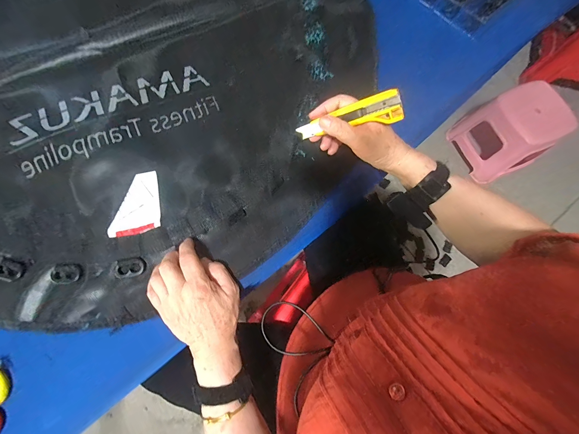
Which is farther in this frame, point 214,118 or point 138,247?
point 214,118

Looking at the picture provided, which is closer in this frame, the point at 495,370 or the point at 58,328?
the point at 495,370

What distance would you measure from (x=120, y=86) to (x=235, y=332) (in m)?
0.44

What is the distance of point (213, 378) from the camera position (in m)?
0.33

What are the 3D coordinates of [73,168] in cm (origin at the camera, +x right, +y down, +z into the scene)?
(-33.2, -7.5, 41.1)

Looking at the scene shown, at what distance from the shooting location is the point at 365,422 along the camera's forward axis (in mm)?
208

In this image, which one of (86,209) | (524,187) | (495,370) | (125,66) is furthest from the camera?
(524,187)

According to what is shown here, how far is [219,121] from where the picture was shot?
455 millimetres

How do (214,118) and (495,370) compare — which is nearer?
(495,370)

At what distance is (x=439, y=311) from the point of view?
233 mm

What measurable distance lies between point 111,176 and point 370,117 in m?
0.40

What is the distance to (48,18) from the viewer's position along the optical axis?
51.0cm

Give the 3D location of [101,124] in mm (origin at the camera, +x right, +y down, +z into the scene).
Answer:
(-299, -147, 426)

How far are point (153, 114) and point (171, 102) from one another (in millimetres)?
36

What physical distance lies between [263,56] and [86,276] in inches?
18.05

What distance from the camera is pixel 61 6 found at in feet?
1.70

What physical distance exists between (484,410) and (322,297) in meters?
0.28

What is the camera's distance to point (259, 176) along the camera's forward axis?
0.43m

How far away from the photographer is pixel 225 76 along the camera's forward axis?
481mm

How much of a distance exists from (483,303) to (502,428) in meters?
0.08

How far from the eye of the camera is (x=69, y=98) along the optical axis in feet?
1.43

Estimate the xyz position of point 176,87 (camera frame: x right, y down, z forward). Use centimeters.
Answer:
(-19.5, -22.3, 46.2)

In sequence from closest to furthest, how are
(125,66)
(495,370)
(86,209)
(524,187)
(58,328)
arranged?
(495,370)
(58,328)
(86,209)
(125,66)
(524,187)
